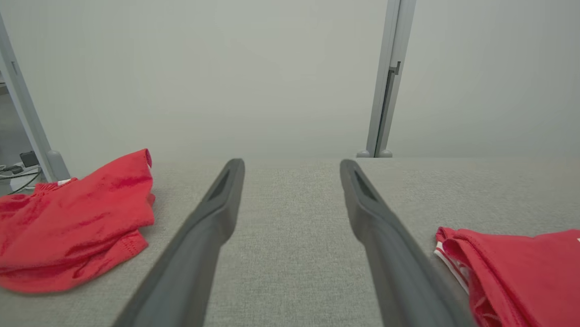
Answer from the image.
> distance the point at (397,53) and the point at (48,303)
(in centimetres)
76.1 cm.
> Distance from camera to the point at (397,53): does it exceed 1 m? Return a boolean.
False
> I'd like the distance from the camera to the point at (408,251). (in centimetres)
6.5 cm.
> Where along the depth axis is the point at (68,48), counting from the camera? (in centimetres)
62.1 cm.
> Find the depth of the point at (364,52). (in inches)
24.4 in.
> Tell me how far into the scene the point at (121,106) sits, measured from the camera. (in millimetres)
697 mm.
